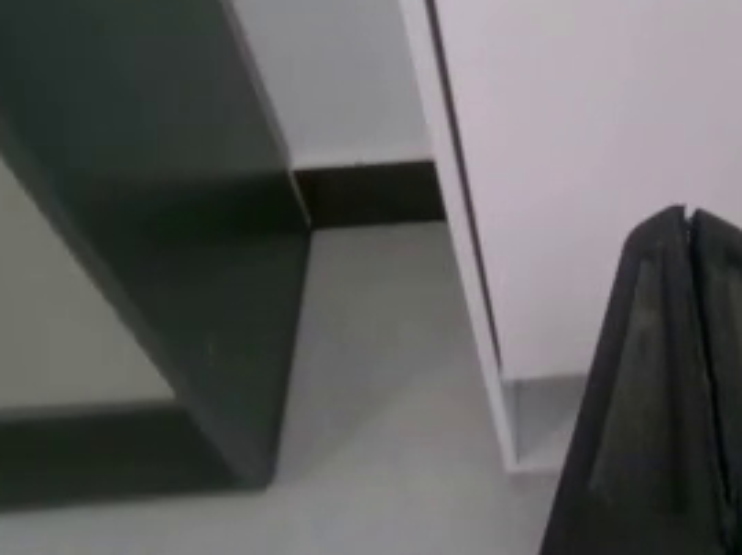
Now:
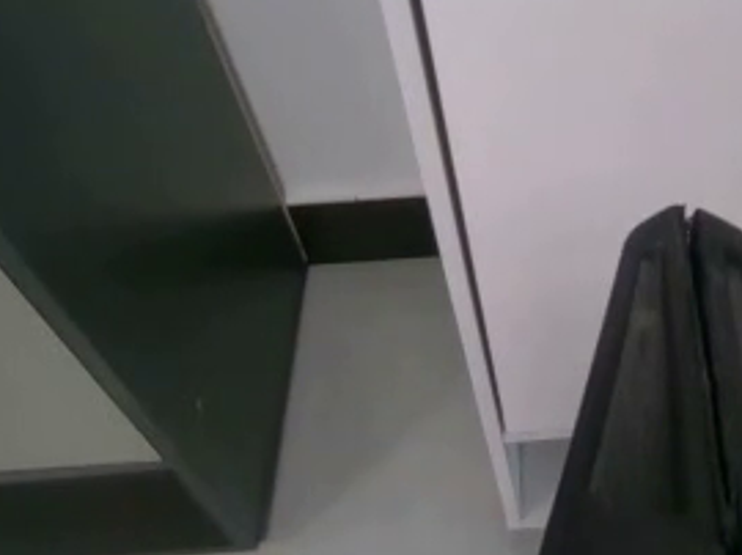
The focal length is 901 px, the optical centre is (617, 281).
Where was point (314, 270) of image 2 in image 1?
[318, 234]
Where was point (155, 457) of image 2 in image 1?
[170, 394]
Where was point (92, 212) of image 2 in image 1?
[112, 156]
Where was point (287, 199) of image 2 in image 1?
[292, 163]
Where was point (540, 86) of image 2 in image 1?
[529, 21]
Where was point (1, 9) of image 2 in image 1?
out of view
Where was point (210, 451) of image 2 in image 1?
[222, 394]
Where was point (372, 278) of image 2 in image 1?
[375, 242]
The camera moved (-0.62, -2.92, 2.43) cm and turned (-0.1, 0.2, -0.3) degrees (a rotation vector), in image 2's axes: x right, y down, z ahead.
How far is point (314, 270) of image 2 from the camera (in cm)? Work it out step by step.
Match in image 1: (318, 234)
Lens distortion: small
Corrected for the turn = (318, 234) rotated by (0.1, -0.2, 0.3) degrees = (315, 231)
Disparity in y = 231 - 270 = -39 px
Pixels from centre = 231 - 281 = -50 px
Depth = (focal length * move down - pixels from centre * move ahead) / disparity = (901 * (-2.92) - (-50) * 2.43) / (-39) = (-2630.92 - (-121.5)) / (-39) = -2509.42 / (-39) = 64.3 cm
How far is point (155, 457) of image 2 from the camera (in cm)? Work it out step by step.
Match in image 1: (170, 394)
Lens distortion: small
Corrected for the turn = (170, 394) rotated by (0.1, -0.2, 0.3) degrees = (166, 390)
Disparity in y = 390 - 457 = -67 px
Pixels from centre = 390 - 281 = 109 px
Depth = (focal length * move down - pixels from centre * move ahead) / disparity = (901 * (-2.92) - 109 * 2.43) / (-67) = (-2630.92 - 264.87) / (-67) = -2895.79 / (-67) = 43.2 cm
